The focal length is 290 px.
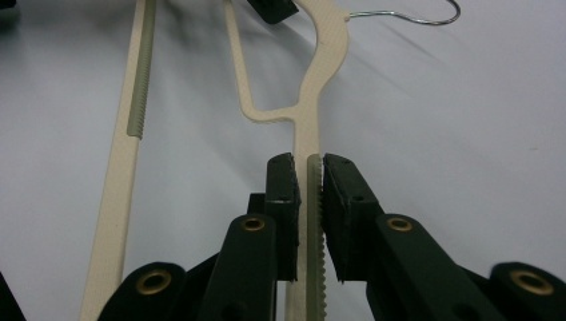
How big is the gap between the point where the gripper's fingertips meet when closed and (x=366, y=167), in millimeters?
78

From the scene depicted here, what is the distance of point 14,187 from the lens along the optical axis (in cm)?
16.0

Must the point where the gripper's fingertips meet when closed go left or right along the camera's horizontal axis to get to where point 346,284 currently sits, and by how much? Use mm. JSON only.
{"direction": "right", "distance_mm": 23}

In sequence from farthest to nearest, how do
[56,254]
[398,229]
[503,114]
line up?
[503,114] → [56,254] → [398,229]

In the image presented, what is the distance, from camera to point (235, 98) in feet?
0.639

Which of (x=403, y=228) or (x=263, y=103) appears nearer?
(x=403, y=228)

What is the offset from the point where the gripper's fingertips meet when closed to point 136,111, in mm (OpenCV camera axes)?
(-66, -26, 2)

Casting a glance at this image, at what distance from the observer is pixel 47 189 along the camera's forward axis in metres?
0.161

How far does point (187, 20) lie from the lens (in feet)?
0.739

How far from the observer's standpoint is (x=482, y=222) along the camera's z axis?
0.166m

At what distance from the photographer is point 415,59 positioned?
0.221 meters

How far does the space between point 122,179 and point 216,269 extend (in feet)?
0.203

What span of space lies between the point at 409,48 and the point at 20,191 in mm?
273

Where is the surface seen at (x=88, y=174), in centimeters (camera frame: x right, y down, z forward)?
(-11.2, 0.8, 16.6)

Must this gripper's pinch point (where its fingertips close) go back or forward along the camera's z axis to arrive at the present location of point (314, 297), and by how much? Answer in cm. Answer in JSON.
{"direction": "back", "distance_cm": 3.3}

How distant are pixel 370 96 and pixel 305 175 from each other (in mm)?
130

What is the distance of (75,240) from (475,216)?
0.221 meters

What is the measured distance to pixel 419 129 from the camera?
193mm

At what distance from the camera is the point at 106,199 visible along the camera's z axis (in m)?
0.095

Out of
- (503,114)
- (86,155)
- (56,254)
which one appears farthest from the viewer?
(503,114)

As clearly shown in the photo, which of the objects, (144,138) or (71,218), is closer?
(71,218)

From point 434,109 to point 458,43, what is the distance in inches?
2.93

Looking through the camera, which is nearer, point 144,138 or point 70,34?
point 144,138

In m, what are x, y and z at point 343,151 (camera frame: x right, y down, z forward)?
(0.038, -0.005, 0.182)

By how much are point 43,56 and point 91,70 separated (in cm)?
3.7

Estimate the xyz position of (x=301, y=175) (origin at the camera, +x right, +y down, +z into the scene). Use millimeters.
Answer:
(6, 5, 95)

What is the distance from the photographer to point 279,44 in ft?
0.721
